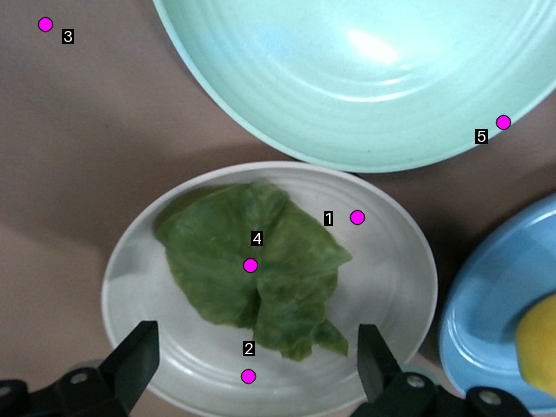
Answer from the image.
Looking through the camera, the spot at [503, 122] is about 0.159 meters away.
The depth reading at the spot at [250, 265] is 0.187 meters.
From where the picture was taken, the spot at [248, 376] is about 0.245 meters away.
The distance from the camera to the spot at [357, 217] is 0.196 meters.
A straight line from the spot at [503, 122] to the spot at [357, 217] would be 0.085 meters long.
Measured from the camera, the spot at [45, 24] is 0.153 meters away.
